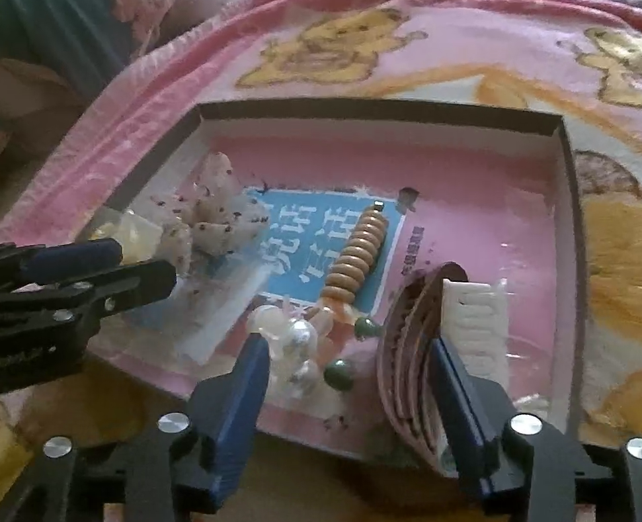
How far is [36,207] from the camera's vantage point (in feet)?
1.250

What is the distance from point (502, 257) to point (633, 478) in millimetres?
169

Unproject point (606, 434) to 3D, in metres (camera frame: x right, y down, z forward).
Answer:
(0.129, 0.082, 0.140)

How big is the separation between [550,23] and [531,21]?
0.025 metres

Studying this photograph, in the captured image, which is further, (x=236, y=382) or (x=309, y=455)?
(x=309, y=455)

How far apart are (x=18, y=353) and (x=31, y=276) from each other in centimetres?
9.1

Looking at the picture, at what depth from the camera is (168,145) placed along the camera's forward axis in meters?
0.316

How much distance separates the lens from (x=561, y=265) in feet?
0.611

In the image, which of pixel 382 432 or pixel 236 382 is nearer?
pixel 236 382

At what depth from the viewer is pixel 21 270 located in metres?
0.163

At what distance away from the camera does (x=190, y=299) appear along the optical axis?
0.719 ft

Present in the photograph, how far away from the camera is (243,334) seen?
0.205m

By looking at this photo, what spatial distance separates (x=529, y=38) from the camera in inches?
14.36

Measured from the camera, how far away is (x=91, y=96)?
1.460ft

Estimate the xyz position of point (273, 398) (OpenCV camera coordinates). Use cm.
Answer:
(-2.2, 6.1, 17.3)

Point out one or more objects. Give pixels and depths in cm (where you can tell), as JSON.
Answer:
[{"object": "shallow box tray", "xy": [379, 110], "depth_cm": 27.9}, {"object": "white comb clip", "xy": [475, 331], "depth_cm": 14.9}, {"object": "wooden bead bracelet", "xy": [355, 257]}, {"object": "brown hair clip", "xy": [408, 358], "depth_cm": 14.8}]

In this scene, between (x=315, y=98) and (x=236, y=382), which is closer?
(x=236, y=382)

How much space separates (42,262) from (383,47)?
0.396 m
